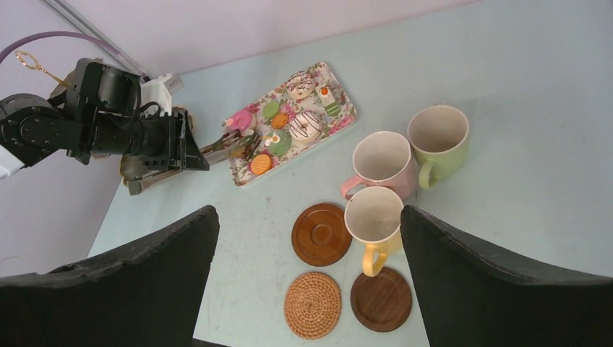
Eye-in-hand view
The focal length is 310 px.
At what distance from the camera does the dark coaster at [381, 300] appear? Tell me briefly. Along the camera's viewing axis, the dark coaster at [381, 300] is 45.2 cm out.
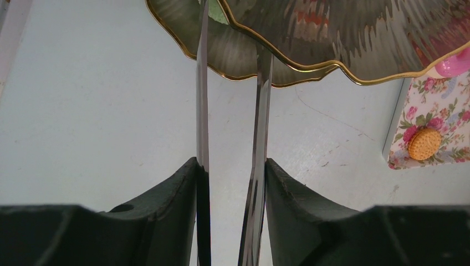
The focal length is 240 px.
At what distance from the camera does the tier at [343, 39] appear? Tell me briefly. Along the camera's viewing axis, the tier at [343, 39] is 12.0 cm out.
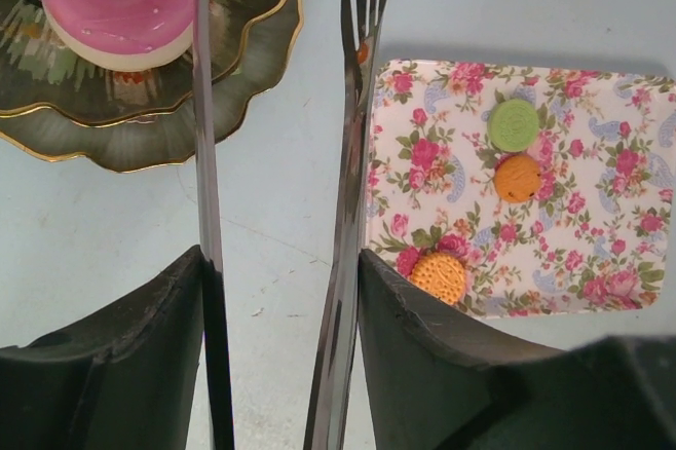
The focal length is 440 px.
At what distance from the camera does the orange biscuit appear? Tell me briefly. Along the camera's viewing axis, the orange biscuit is 37.3 cm out.
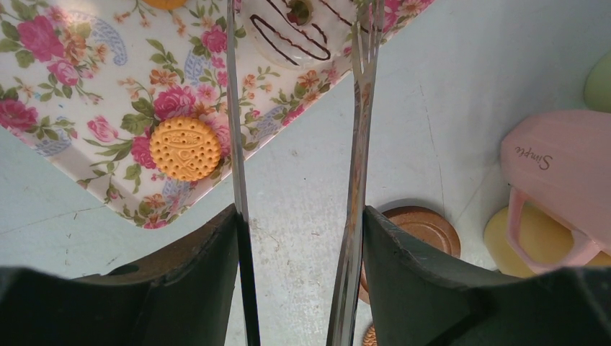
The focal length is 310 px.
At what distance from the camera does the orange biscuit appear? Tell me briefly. Along the camera's viewing axis, the orange biscuit is 21.9 cm out.
